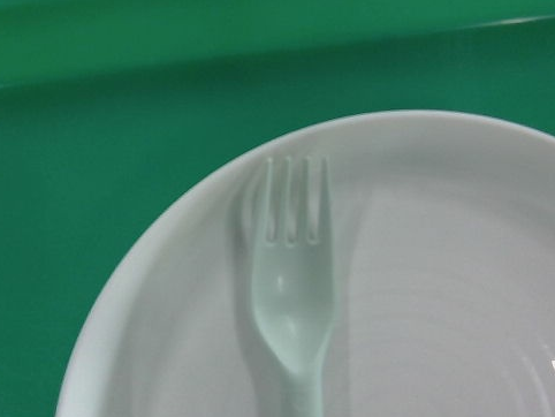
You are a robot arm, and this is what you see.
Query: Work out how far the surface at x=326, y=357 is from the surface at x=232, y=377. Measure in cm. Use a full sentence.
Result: Between the surface at x=326, y=357 and the surface at x=232, y=377, the distance is 2.7 cm.
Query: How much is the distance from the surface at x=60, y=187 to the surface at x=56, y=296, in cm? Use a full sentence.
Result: distance from the surface at x=60, y=187 to the surface at x=56, y=296 is roughly 3.2 cm
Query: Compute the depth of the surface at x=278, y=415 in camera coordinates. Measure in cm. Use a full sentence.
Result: Measured from the camera, the surface at x=278, y=415 is 14.7 cm away.
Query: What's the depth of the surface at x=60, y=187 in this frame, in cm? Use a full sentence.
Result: The distance between the lens and the surface at x=60, y=187 is 15.3 cm.
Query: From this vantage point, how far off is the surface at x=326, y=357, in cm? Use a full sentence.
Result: The distance from the camera to the surface at x=326, y=357 is 15.1 cm.
